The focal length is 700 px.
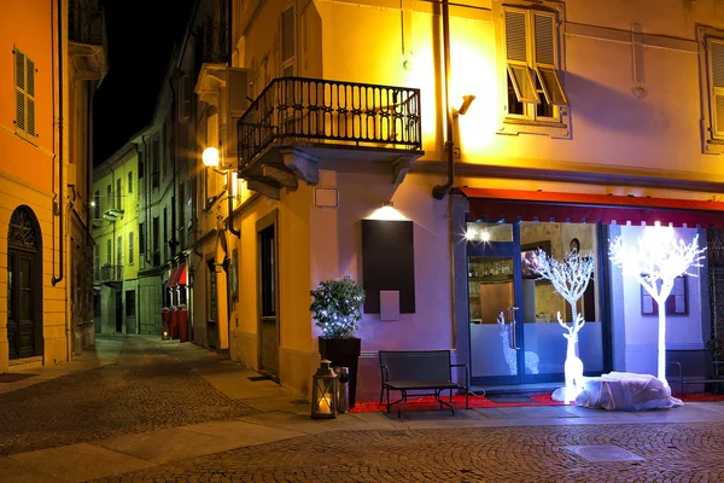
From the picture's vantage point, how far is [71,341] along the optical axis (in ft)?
61.0

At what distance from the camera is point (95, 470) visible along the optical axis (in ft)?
23.2

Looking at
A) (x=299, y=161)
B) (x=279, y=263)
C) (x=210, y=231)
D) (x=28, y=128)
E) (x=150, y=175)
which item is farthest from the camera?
(x=150, y=175)

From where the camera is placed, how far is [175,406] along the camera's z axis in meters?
10.9

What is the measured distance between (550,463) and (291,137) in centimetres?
578

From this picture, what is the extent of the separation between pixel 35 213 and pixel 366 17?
353 inches

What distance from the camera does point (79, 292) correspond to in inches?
901

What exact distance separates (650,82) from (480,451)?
872 centimetres

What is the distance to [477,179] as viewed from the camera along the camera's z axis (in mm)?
12102

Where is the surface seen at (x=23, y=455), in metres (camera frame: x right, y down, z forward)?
(-3.66, 2.31, 7.61)

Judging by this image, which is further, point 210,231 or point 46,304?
point 210,231

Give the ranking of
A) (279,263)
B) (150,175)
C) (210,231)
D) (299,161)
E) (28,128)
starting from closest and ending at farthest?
(299,161), (279,263), (28,128), (210,231), (150,175)

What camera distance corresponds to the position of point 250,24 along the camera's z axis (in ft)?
52.1

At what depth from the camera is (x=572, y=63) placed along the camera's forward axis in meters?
12.9

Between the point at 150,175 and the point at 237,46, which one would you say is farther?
the point at 150,175

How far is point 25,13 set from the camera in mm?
15391

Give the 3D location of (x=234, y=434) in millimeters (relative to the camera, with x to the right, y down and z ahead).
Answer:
(-1569, 2372, 8688)

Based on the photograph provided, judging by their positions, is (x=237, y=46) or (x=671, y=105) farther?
(x=237, y=46)

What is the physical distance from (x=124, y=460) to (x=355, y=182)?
560cm

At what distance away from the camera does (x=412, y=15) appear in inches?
466

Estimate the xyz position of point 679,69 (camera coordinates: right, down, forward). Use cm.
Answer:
(614, -332, 1362)

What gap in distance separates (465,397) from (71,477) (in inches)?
257

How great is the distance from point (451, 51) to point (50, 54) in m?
10.1
